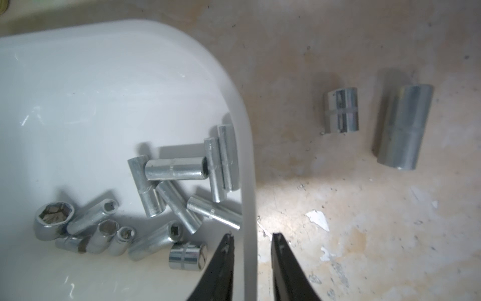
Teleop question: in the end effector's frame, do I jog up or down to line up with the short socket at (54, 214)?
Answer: down
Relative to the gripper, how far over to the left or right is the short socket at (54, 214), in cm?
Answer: 17.7 to the left
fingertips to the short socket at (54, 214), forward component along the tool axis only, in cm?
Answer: 4.7
